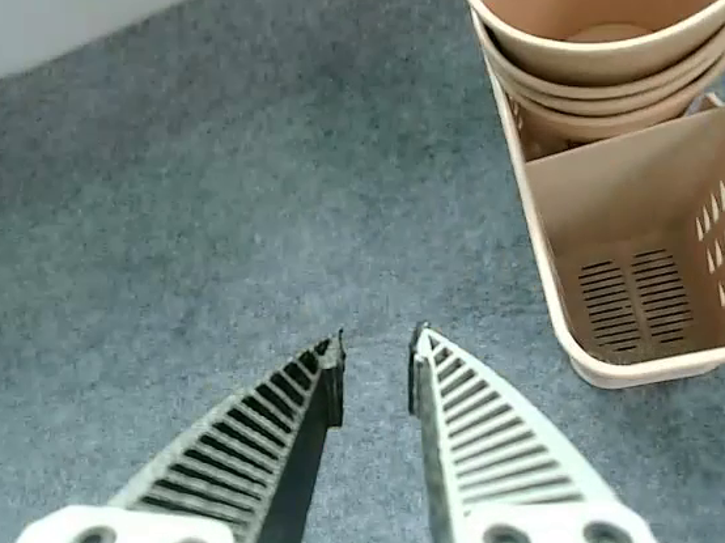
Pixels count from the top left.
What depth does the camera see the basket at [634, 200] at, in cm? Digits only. 26.2
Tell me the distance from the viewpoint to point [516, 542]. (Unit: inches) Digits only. 3.0
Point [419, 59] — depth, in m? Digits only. 0.380
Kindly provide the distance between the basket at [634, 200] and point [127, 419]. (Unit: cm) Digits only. 33.6
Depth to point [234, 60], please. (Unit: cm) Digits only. 43.5
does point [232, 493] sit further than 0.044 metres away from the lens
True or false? true
